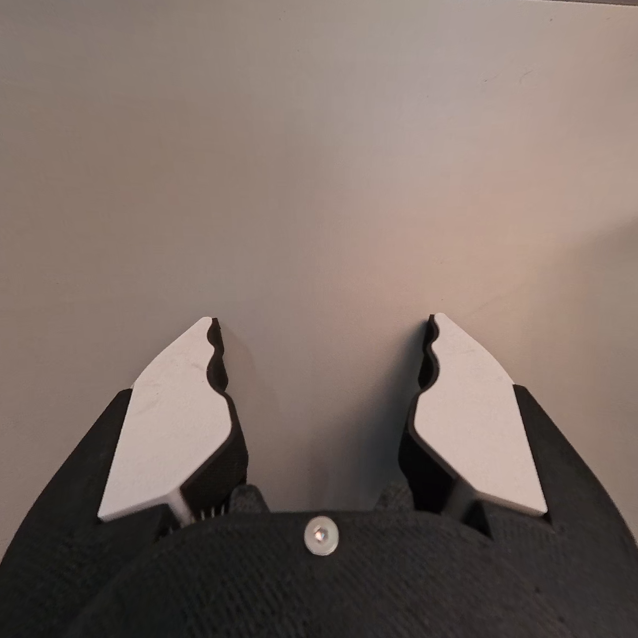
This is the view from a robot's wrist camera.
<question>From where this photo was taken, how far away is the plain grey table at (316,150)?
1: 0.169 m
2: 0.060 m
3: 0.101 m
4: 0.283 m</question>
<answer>1: 0.169 m</answer>
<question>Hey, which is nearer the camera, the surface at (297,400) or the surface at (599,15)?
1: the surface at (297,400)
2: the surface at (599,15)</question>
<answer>1: the surface at (297,400)</answer>
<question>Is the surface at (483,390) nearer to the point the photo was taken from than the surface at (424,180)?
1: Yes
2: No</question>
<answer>1: Yes</answer>
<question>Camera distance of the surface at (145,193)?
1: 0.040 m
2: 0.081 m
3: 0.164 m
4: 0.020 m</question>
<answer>3: 0.164 m</answer>
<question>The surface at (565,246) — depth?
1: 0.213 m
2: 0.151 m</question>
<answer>2: 0.151 m</answer>
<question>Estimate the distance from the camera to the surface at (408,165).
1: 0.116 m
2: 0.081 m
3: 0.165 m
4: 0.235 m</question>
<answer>3: 0.165 m</answer>
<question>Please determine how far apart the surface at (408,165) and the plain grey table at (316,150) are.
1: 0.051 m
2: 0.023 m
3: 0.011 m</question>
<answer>1: 0.051 m</answer>
